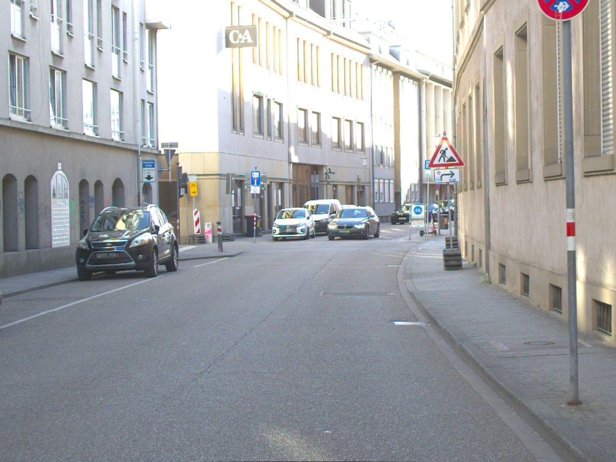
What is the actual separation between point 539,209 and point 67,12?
1926 centimetres

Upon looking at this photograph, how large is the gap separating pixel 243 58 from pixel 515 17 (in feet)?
135

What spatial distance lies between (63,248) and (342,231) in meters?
25.4

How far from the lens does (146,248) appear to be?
30236 mm

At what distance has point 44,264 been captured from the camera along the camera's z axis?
31.9 metres

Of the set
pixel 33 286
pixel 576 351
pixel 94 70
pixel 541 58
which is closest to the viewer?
pixel 576 351

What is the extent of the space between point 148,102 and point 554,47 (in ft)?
93.1

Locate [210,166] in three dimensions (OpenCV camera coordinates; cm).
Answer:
(-435, -288, 5915)

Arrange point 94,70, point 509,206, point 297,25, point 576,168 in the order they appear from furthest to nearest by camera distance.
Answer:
1. point 297,25
2. point 94,70
3. point 509,206
4. point 576,168

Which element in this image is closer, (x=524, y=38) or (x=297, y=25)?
(x=524, y=38)

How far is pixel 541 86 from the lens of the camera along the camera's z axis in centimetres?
1975

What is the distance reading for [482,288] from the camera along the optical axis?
23.6 metres

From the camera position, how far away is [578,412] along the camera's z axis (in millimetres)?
9479

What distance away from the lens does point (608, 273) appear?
13937 mm

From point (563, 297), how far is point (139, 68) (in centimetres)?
2817

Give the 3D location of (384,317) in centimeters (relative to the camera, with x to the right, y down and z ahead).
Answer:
(109, 123, 1890)

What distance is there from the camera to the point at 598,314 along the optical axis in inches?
568

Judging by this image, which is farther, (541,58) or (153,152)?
(153,152)

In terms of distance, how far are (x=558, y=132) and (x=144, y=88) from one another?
27929 mm

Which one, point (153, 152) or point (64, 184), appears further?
point (153, 152)

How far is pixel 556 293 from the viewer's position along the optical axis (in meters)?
17.2

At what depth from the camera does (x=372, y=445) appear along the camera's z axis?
863cm

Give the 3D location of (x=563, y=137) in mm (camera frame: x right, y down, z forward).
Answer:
(3284, -1197, 16958)
